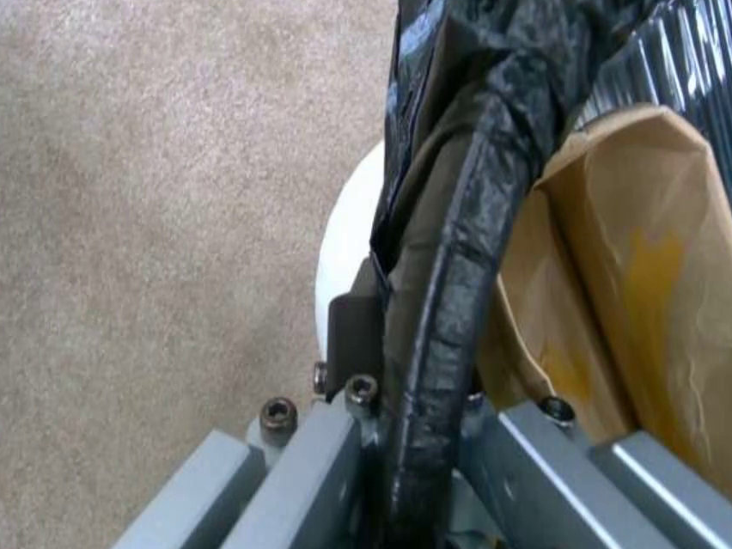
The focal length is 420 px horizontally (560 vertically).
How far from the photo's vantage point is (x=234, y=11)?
53.3 cm

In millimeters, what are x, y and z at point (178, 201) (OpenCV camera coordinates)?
(-199, -58, 437)

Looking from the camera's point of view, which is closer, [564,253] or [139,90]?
[564,253]

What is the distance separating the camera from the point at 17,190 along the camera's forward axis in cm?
37.9

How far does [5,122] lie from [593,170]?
501 millimetres

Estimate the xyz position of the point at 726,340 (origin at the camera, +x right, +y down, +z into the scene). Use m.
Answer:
(0.091, 0.013, 0.109)

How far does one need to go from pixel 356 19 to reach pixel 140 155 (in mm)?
341

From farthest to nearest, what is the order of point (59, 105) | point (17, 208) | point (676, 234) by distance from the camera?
point (59, 105) → point (17, 208) → point (676, 234)

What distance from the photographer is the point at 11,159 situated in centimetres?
38.4

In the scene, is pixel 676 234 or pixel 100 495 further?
pixel 100 495

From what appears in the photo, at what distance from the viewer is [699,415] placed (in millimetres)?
118

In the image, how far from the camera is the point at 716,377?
113 millimetres

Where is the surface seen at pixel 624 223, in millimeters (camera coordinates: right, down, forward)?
(74, -11, 124)

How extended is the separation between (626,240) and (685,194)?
0.017 metres

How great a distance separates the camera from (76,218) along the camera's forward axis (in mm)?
393

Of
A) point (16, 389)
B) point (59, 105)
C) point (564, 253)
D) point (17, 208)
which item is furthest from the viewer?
point (59, 105)

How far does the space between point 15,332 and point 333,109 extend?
0.388 metres

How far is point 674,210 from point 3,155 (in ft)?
1.667

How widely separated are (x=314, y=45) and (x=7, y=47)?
338 millimetres

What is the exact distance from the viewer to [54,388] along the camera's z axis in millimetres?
349

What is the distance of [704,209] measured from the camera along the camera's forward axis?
10.7cm

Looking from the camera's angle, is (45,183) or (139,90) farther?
(139,90)

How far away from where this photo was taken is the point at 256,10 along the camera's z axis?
547 mm
